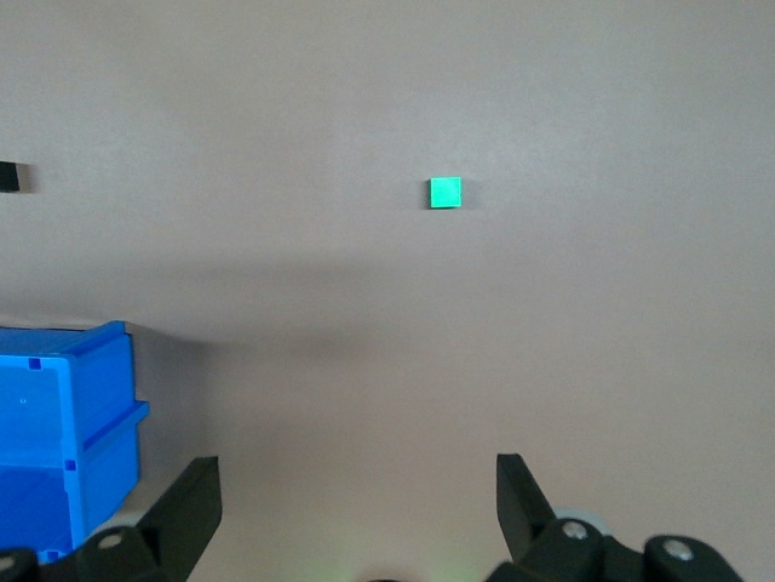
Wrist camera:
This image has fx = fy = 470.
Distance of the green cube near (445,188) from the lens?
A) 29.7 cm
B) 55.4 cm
B)
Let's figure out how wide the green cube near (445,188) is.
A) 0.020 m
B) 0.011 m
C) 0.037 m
C)
